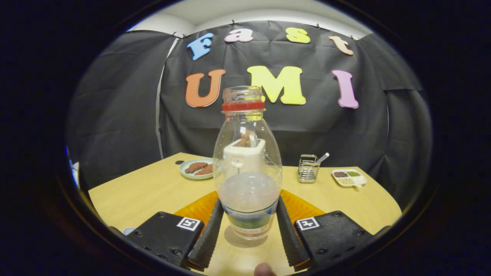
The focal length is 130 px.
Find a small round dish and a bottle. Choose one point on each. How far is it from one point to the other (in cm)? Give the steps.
Small round dish: at (207, 160), depth ~ 62.9 cm
Bottle: at (247, 176), depth ~ 8.9 cm
Offset across the image ~ 23.1 cm
Depth offset = 62.9 - 8.9 = 54.0 cm
Distance = sqrt(offset across the image**2 + depth offset**2) = sqrt(23.1**2 + 54.0**2) = 58.7 cm
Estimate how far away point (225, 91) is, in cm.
8.5
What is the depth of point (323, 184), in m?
0.408
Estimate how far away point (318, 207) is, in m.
0.283
